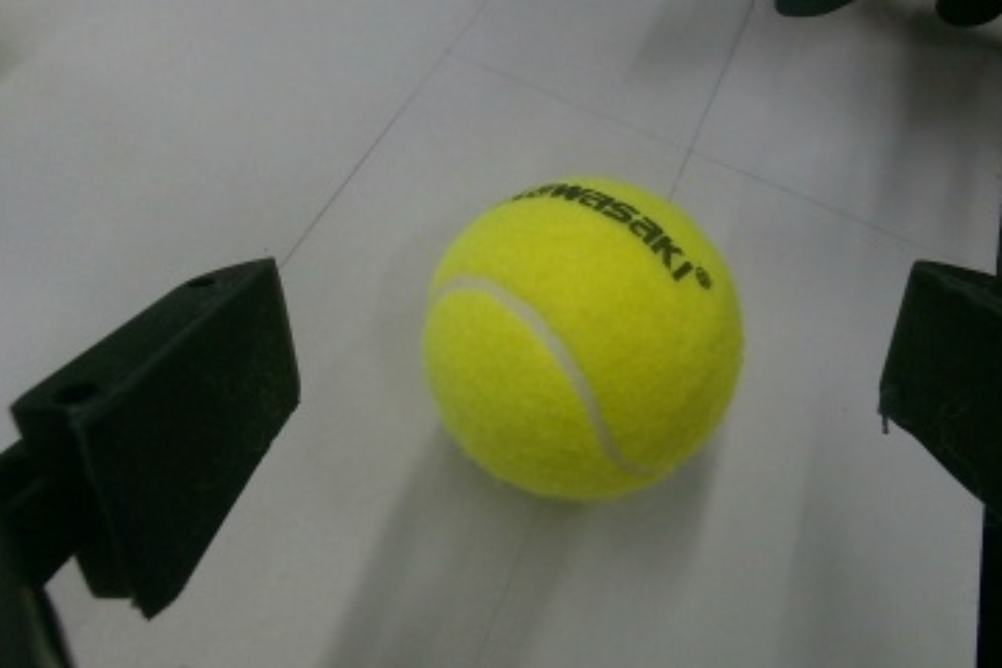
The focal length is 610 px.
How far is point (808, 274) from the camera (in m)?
0.188
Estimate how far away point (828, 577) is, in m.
0.147
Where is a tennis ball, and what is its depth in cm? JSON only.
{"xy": [585, 340], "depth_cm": 10.0}
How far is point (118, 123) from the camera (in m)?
0.181
